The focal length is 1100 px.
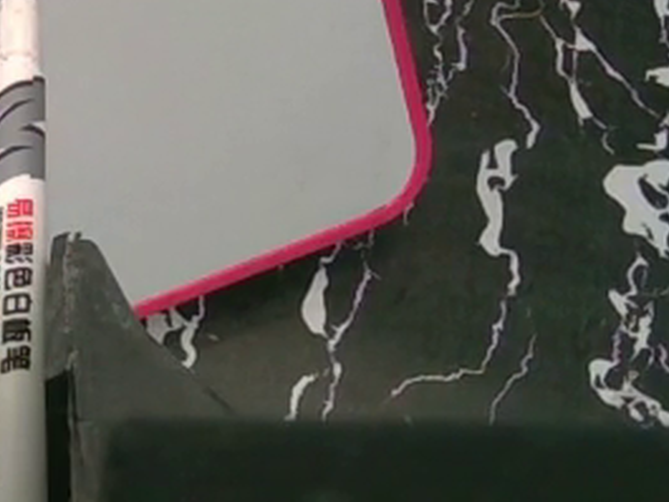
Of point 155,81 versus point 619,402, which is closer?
point 155,81

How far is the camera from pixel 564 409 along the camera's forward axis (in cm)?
40.1

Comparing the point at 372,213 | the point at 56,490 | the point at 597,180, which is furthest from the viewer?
the point at 597,180

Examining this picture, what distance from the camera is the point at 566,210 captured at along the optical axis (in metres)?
0.439

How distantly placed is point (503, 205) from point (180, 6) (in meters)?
0.161

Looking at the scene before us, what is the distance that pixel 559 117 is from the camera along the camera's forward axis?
459 millimetres

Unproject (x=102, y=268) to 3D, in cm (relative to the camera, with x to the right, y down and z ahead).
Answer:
(-2.8, 0.2, 12.9)

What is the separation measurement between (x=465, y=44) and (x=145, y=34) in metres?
0.181

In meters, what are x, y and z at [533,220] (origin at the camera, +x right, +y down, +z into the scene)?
(0.071, -0.012, 0.435)

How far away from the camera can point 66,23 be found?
1.057ft

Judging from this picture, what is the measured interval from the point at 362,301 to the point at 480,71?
118 mm

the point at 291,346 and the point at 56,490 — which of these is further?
the point at 291,346

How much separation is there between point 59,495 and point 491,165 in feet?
1.162

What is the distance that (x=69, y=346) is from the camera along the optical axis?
101mm

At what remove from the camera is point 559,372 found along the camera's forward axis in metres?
0.407

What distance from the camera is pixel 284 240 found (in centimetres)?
37.2

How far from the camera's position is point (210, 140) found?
13.80 inches
